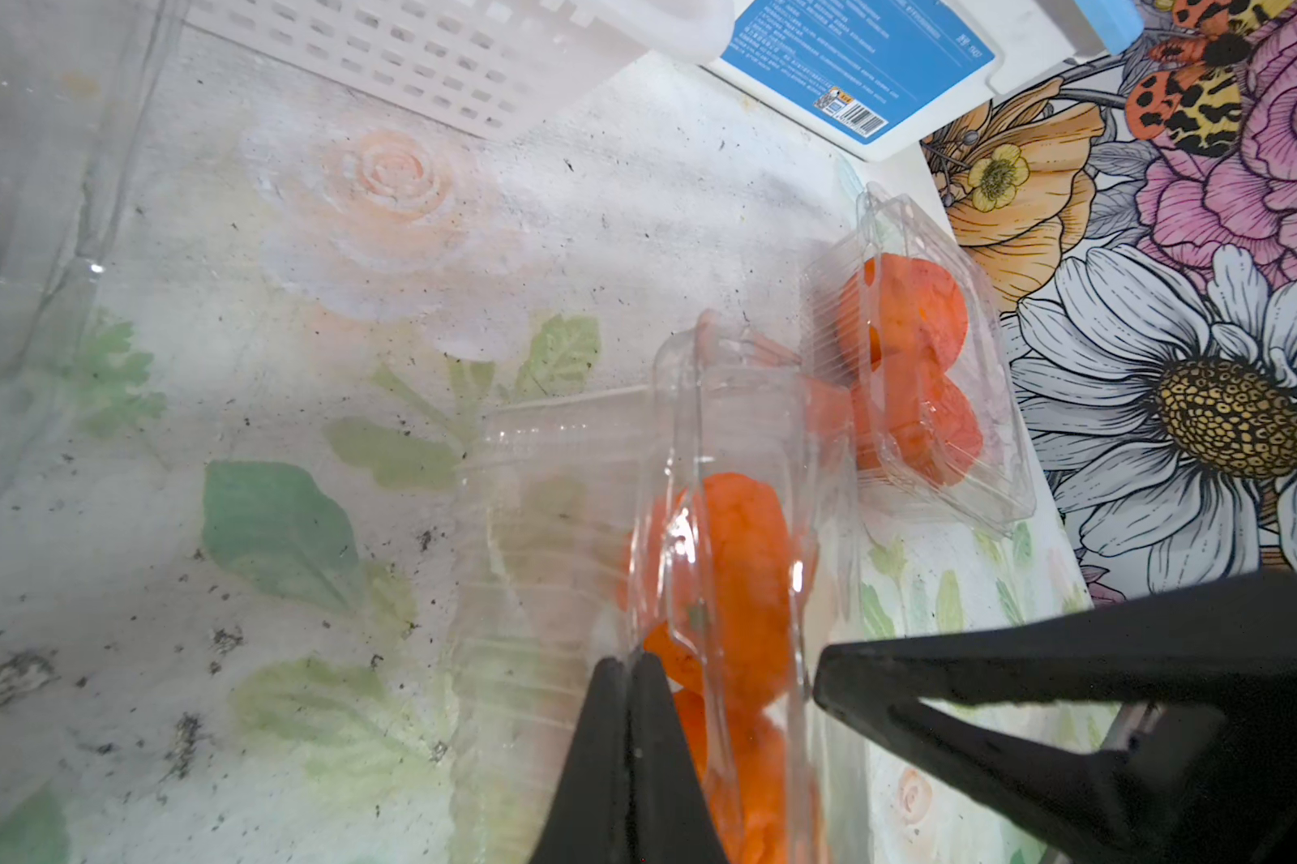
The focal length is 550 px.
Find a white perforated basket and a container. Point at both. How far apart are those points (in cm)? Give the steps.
White perforated basket: pixel (474, 18), depth ~ 16.4 cm
Container: pixel (901, 335), depth ~ 28.4 cm
Difference in the image plane ~ 20.3 cm
Depth difference = 28.4 - 16.4 = 12.0 cm
Straight-line distance = sqrt(difference in the image plane**2 + depth difference**2) = sqrt(20.3**2 + 12.0**2) = 23.6 cm
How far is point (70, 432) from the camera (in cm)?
13.5
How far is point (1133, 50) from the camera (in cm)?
50.6
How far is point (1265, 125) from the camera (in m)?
0.444
